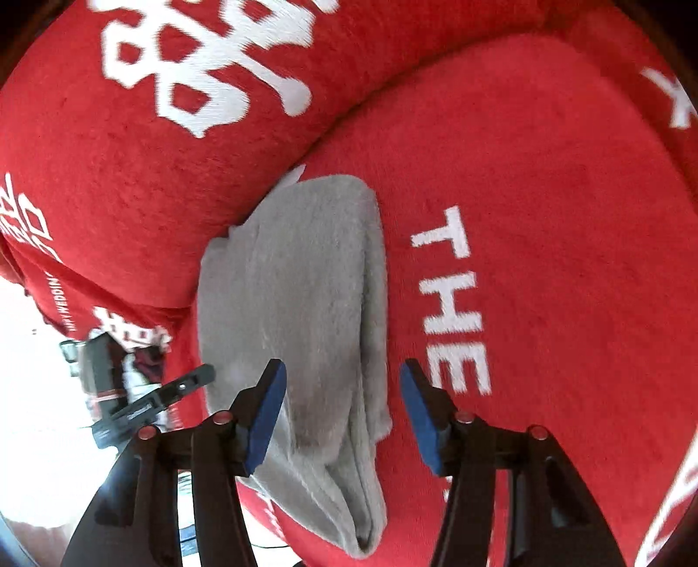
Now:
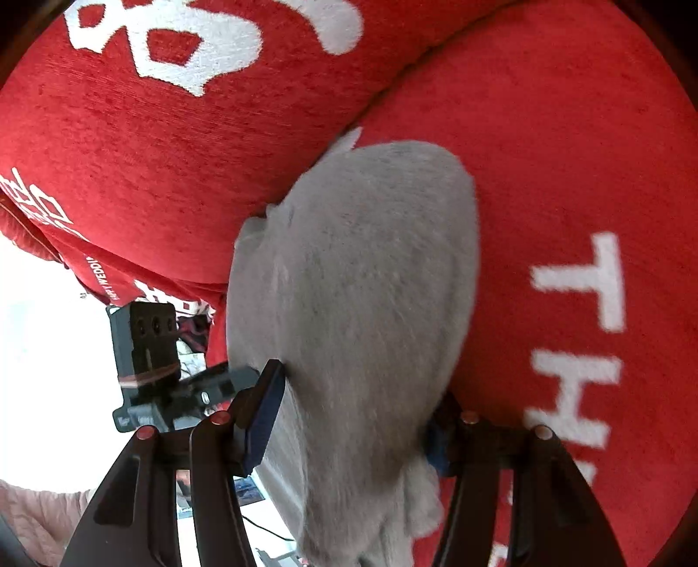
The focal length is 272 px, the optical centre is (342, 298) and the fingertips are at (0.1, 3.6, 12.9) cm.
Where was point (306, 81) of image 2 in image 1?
[271, 133]
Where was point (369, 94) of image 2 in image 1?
[310, 141]
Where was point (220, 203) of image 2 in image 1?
[193, 224]
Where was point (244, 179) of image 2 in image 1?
[216, 204]
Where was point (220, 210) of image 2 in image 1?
[192, 230]
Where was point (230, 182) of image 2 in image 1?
[206, 206]
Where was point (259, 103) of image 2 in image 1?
[239, 147]
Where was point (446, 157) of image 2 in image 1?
[360, 182]
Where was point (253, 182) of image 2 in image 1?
[222, 206]
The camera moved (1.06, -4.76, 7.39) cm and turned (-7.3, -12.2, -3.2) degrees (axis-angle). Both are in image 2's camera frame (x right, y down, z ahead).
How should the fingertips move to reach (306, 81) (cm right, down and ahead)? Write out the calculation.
In image 1: (271, 133)
Lens distortion: too large to triangulate
Estimated depth ≈ 13.1 cm
Right of the camera ≈ -2.3 cm
Down from the camera ≈ -13.9 cm
Offset = (right, down, depth) - fingertips = (-2.3, -13.9, 13.1) - (0.1, 3.6, 12.9) = (-2.4, -17.5, 0.2) cm
If I closed now, would that point be between the fingertips? no
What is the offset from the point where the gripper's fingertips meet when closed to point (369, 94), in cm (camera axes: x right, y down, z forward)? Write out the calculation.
In image 1: (310, 141)
Lens distortion: too large to triangulate
Estimated depth ≈ 15.5 cm
Right of the camera ≈ 2.0 cm
Down from the camera ≈ -14.8 cm
Offset = (right, down, depth) - fingertips = (2.0, -14.8, 15.5) - (0.1, 3.6, 12.9) = (1.9, -18.4, 2.6) cm
If I closed now, would that point be between the fingertips? no
